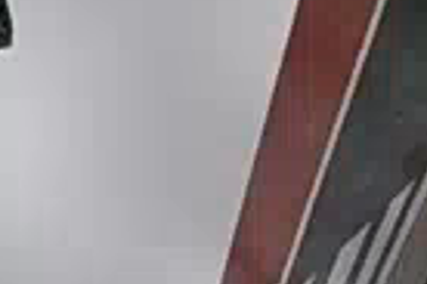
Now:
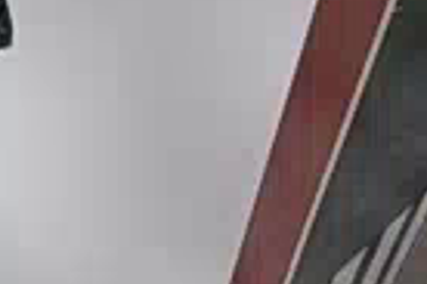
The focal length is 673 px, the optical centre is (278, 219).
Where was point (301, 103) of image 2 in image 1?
[301, 78]
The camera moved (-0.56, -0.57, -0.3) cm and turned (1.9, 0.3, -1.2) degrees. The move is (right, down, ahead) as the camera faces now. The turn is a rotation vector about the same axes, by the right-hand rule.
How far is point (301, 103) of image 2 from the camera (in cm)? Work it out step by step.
In image 1: (301, 78)
Lens distortion: small
Without the rotation = (301, 78) rotated by (-1.9, -0.3, 1.2) degrees = (300, 102)
Disparity in x = 300 - 301 = -1 px, too small to triangulate
Depth: about 300.4 cm
